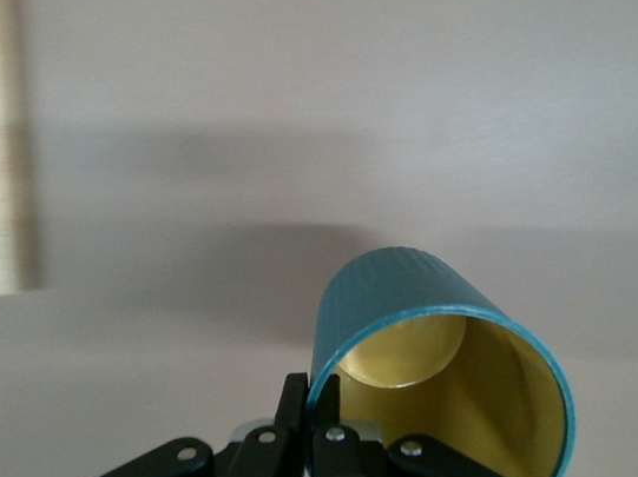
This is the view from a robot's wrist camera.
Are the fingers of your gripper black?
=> Yes, they're black
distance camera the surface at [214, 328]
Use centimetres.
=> approx. 32.8 cm
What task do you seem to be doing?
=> Gripping a cup by its rim
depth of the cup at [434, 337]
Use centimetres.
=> approx. 21.9 cm
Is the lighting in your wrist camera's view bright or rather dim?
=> Rather dim
